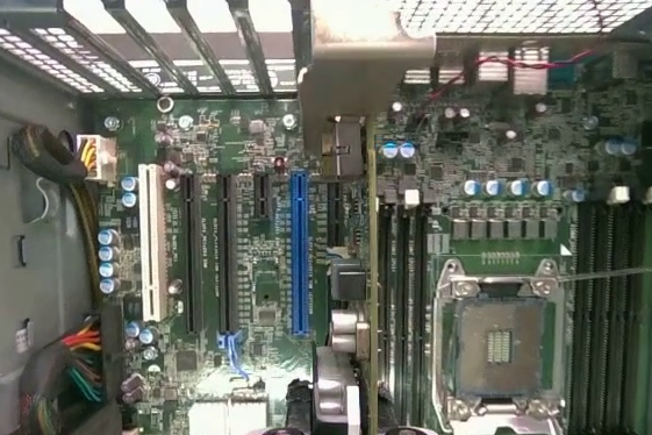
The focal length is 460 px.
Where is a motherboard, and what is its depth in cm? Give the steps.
Pixel: (517, 201)
Edges: (111, 300), (649, 278)
Span in pixels = √((649 - 111)² + (300 - 278)²) = 538 px
Physical span ≈ 31.2 cm
Distance from the camera = focal length · physical span / span in pixels = 460 · 31.2 / 538 = 26.7 cm
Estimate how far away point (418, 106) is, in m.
0.255
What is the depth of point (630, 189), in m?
0.248
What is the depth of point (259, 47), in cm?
18.7
